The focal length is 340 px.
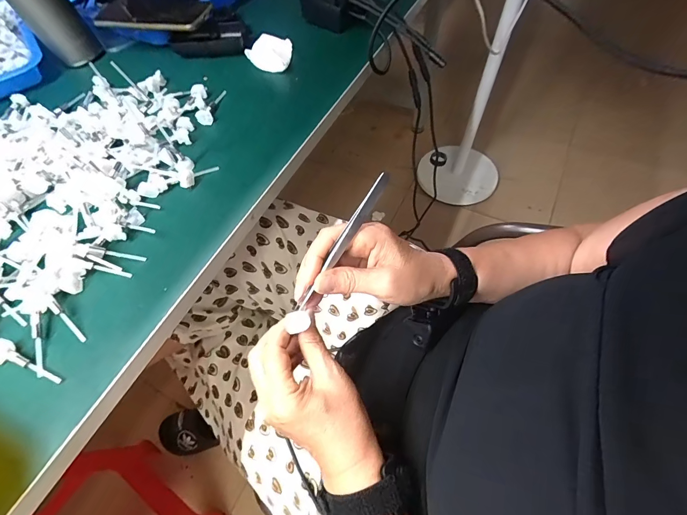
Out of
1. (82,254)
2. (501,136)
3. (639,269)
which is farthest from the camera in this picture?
(501,136)

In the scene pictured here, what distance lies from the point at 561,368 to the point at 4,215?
51.1cm

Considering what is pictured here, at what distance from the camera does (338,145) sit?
1.305 meters

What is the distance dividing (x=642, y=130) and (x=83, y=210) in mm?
1748

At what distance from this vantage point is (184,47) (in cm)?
48.8

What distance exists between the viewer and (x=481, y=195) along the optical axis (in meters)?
1.183

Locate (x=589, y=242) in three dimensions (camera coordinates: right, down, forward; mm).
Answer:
(241, -15, 331)

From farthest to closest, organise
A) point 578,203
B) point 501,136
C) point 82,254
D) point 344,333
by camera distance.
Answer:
point 501,136
point 578,203
point 344,333
point 82,254

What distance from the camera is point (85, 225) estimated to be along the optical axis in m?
0.326

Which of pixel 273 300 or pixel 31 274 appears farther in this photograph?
pixel 273 300

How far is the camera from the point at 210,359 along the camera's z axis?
486mm

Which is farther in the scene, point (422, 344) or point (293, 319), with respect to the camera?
point (422, 344)

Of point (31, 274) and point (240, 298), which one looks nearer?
point (31, 274)

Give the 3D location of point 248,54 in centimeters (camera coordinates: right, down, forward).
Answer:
(-13.3, -28.5, 47.3)

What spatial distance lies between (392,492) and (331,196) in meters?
1.248

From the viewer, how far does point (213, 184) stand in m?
0.364

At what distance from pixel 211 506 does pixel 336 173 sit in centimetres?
111.0

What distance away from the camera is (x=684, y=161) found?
1.398 m

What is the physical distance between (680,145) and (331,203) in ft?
4.665

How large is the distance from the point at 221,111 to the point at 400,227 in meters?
0.822

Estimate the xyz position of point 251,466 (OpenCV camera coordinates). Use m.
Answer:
(-0.111, 0.254, 0.409)

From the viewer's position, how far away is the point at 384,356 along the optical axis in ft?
1.296

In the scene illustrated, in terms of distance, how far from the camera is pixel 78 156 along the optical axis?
0.355 metres
